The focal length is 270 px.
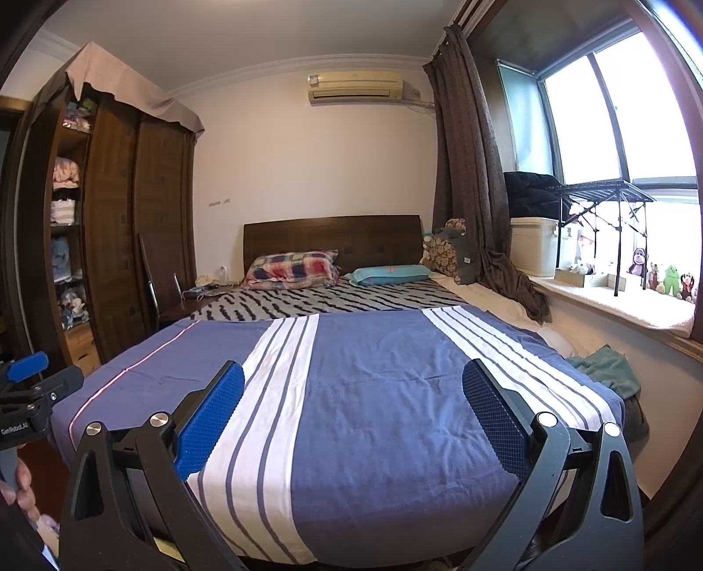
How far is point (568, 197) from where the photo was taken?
1091 millimetres

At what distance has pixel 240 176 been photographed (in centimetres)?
211.3

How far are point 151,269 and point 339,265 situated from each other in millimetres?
1471

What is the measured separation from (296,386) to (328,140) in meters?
2.107

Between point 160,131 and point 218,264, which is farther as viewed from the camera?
point 218,264

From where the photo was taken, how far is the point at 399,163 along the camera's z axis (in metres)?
2.123

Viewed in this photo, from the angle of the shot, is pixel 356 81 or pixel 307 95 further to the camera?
pixel 307 95

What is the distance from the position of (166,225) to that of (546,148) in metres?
3.090

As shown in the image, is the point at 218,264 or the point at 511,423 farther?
the point at 218,264

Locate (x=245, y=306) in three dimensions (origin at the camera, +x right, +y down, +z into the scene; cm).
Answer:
(-58.5, 9.8, 142.6)

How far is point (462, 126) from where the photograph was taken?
145.8cm

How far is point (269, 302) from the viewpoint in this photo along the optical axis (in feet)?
5.025

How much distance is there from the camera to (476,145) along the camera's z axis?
52.76 inches

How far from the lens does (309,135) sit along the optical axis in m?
2.064

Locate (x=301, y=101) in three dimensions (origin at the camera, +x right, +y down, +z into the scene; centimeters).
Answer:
(-45.0, -168.7, 198.6)

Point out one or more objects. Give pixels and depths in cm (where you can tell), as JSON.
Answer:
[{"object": "windowsill", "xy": [615, 303]}, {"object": "white bin", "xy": [534, 246], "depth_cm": 119.1}, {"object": "black folding rack", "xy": [602, 193]}, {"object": "blue blanket", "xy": [378, 374], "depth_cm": 65.2}, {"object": "brown curtain", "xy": [470, 176], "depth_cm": 149.5}, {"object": "zebra-patterned sheet", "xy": [325, 303], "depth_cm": 140.6}]

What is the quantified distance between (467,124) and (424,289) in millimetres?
1122

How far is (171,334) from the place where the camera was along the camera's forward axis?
94.0cm
